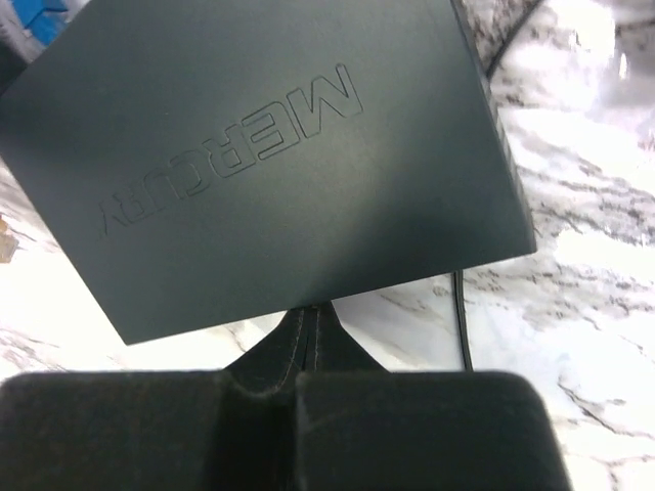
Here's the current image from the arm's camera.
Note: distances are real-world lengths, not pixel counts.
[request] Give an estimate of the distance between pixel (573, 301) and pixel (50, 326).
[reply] Approximately 10.3 inches
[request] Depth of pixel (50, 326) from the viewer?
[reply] Approximately 9.1 inches
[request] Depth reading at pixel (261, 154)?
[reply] Approximately 4.0 inches
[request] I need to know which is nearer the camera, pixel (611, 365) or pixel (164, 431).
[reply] Pixel (164, 431)
